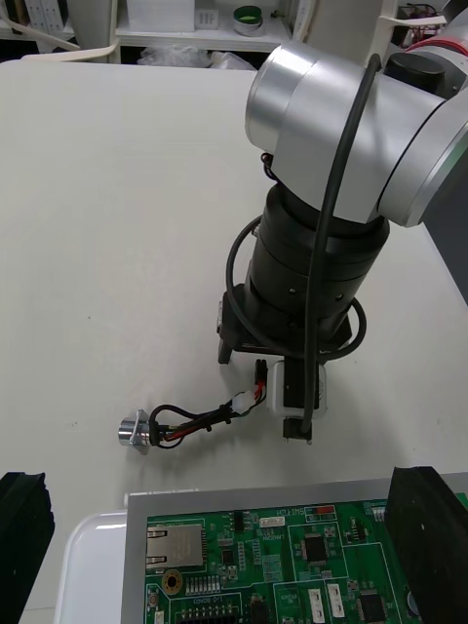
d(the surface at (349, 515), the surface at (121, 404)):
26 cm.
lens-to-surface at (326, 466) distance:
37 cm.
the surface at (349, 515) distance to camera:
19 cm.
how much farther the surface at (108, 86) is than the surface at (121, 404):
32 cm.
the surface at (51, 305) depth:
44 cm.
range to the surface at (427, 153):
19 cm.
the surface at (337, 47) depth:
133 cm.
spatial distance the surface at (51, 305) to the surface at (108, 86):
50 cm.
